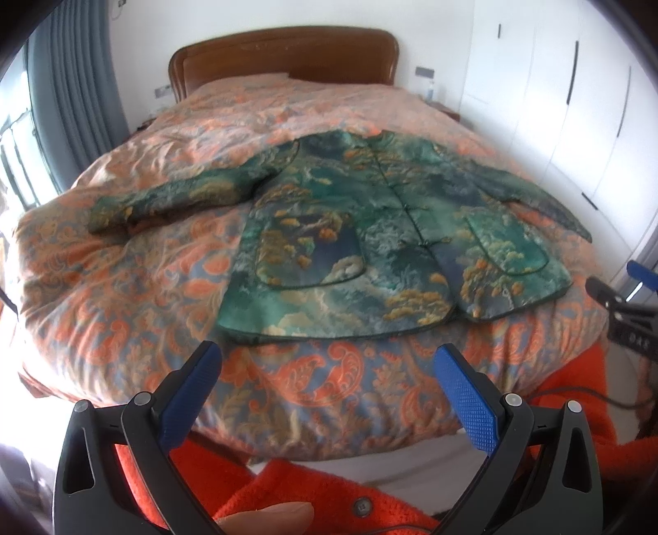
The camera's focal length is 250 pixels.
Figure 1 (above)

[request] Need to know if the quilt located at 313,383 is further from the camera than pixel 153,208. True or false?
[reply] false
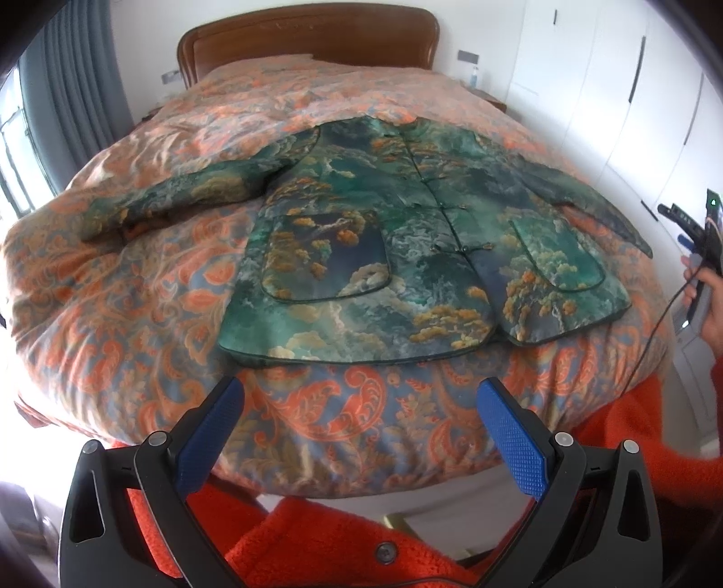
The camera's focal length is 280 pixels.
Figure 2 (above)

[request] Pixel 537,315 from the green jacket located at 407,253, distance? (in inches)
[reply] 6.6
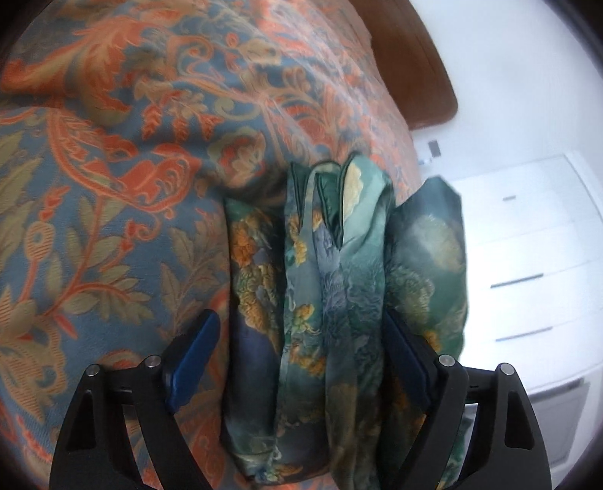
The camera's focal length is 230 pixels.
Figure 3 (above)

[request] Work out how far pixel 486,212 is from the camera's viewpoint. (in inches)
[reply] 66.5
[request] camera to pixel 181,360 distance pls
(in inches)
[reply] 2.7
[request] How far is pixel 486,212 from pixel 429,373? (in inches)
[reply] 93.7
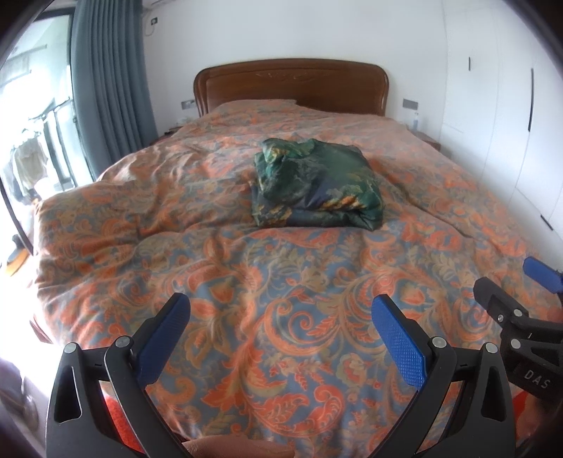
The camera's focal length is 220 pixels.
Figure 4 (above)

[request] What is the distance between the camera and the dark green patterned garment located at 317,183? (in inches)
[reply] 14.6
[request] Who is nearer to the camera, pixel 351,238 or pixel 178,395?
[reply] pixel 178,395
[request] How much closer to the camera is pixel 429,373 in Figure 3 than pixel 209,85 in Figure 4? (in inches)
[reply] 55.4
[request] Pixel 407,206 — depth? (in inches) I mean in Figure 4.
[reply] 17.1
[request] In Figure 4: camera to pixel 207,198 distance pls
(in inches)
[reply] 18.6
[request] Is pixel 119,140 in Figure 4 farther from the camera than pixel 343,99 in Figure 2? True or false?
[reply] true
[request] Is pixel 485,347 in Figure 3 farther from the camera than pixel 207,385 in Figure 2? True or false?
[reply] true
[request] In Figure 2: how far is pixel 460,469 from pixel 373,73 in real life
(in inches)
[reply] 67.2
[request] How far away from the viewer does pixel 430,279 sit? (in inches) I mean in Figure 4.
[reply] 10.8
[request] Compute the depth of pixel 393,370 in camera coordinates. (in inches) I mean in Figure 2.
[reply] 10.0
